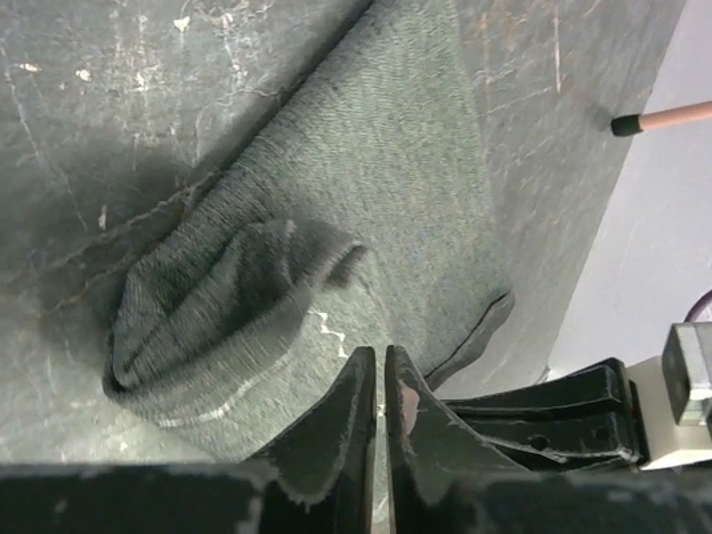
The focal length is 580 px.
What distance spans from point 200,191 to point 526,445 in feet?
0.738

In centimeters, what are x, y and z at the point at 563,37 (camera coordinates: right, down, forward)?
(12.2, -13.5, 33.5)

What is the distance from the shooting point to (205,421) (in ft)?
0.489

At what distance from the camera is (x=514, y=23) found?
10.75 inches

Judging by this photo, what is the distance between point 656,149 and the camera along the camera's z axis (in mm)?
666

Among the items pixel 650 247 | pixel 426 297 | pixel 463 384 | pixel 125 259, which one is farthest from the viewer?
pixel 650 247

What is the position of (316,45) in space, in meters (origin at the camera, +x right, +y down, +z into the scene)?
(-0.011, -0.065, 0.171)

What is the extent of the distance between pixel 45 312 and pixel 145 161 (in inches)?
1.62

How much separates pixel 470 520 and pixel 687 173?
74.1cm

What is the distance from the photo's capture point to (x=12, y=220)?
0.119m

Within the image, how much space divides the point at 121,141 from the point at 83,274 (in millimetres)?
32

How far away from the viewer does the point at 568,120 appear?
0.413 m

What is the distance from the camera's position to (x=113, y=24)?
0.397 feet

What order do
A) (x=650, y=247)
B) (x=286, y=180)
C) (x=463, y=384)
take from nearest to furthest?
(x=286, y=180) < (x=463, y=384) < (x=650, y=247)

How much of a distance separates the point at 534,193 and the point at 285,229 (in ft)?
0.961

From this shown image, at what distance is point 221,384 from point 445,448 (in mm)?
75

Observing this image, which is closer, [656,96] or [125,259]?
[125,259]

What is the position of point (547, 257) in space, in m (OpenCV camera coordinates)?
(0.177, -0.008, 0.523)

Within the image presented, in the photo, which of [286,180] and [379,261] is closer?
[286,180]

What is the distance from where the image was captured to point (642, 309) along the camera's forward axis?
2.359 feet

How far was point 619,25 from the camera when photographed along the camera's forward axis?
1.391ft

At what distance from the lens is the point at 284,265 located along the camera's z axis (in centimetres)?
14.9

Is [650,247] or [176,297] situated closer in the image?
[176,297]
